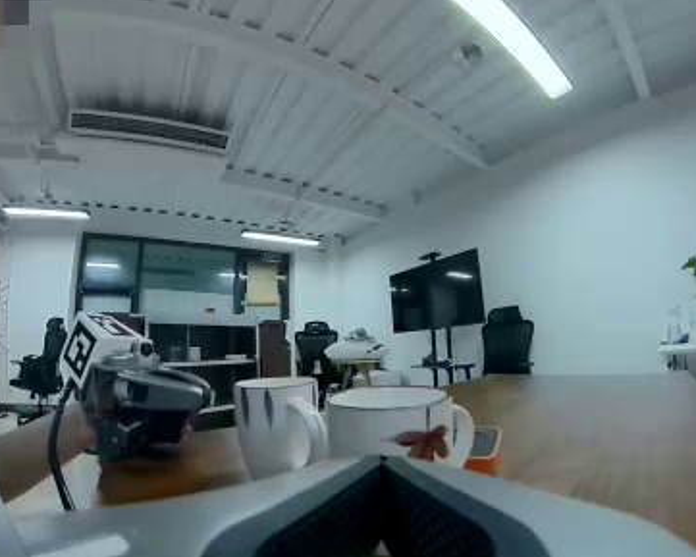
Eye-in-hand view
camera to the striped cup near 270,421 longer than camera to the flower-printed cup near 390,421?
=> yes
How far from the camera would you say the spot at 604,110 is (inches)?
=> 74.7
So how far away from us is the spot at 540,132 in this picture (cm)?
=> 244.3
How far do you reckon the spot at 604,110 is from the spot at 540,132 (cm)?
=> 65.9
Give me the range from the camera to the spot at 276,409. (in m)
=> 0.223
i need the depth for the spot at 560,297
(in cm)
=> 213.6
